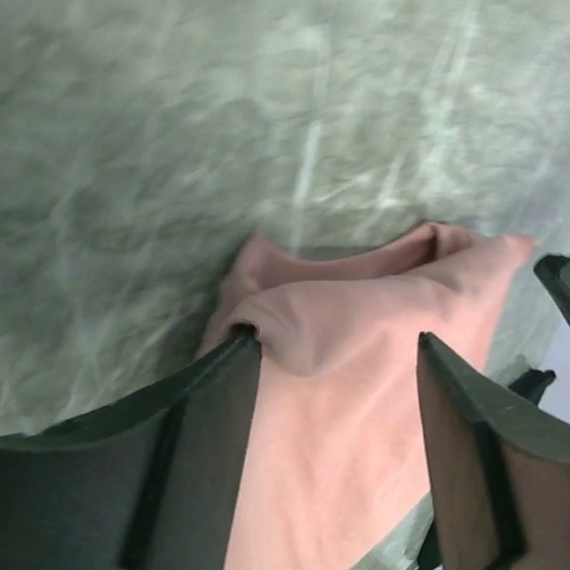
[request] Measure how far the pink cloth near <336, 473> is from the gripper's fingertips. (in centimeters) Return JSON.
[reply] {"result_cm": 12.3}
